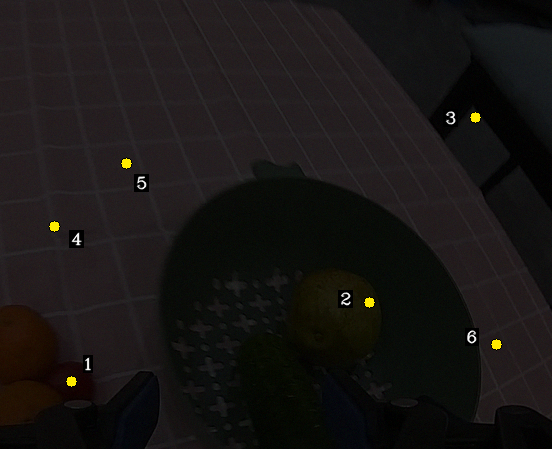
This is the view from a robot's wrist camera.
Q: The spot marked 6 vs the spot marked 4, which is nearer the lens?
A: It looks like the spot marked 4 is nearer.
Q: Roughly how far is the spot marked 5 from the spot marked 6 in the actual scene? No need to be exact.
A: They're about 35 cm apart.
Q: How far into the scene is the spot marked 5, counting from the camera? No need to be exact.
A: 38 cm or so.
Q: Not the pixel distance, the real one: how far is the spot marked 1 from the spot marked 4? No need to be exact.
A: Roughly 12 cm in a straight line.
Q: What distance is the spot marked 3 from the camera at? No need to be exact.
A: Looks like 156 cm.
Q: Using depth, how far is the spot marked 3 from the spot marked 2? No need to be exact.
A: Somewhere around 145 cm.
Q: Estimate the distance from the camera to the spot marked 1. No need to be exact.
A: Roughly 25 cm.
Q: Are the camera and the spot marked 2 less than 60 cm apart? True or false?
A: true
